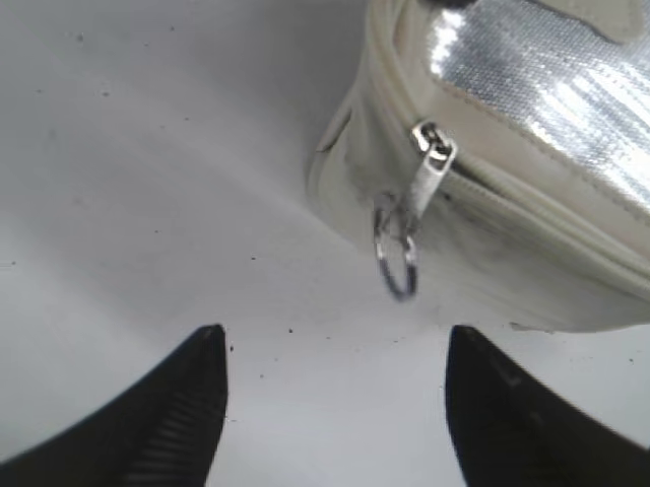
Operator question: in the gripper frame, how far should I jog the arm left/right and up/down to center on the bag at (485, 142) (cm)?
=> Shift 3.6 cm right and 4.9 cm up.
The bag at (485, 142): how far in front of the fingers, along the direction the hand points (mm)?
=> Looks like 19 mm.
